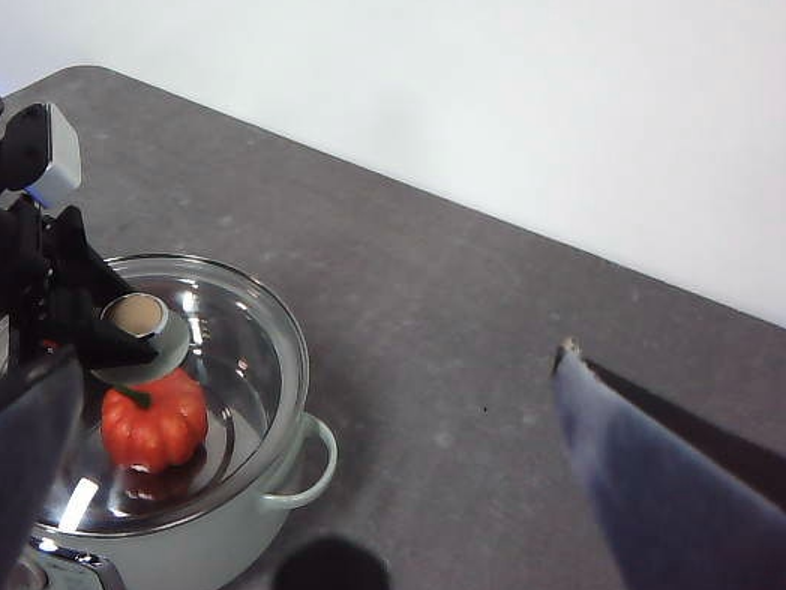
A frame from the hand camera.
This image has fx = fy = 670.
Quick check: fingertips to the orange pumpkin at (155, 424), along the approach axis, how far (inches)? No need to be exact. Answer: 11
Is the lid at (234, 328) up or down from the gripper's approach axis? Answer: down
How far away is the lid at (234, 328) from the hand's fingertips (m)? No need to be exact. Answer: 0.44
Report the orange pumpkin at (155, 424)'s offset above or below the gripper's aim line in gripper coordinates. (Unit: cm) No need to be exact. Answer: down by 23
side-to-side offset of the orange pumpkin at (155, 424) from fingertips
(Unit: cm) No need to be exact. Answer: left by 12
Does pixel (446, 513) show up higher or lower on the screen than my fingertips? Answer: lower
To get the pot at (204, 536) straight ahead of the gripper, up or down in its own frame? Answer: down
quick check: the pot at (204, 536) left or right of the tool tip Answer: left
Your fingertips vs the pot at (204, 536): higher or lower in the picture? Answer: higher
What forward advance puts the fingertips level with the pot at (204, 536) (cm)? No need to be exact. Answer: 21
